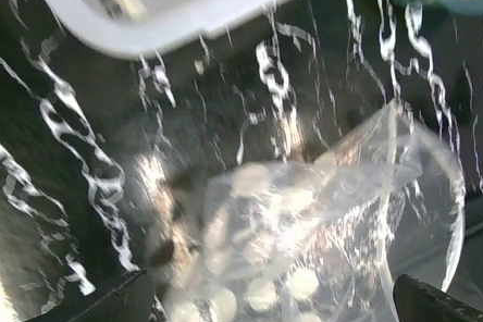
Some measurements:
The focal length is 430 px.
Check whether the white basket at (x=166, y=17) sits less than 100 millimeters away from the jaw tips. no
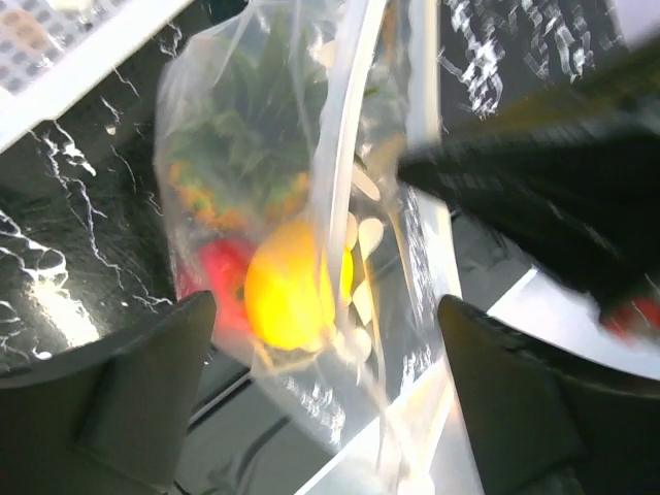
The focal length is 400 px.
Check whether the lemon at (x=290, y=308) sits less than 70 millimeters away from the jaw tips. no
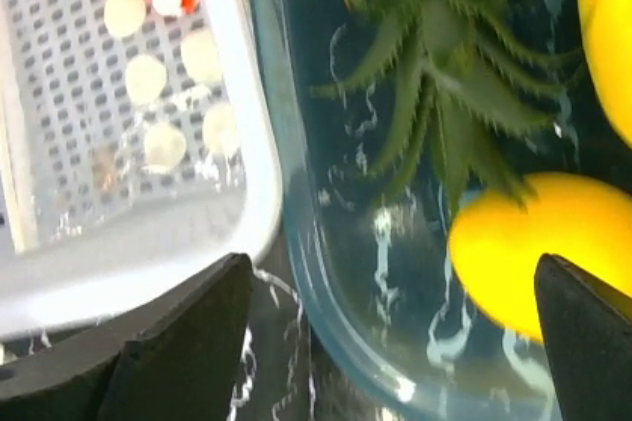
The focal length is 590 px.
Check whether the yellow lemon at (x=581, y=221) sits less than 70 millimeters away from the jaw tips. no
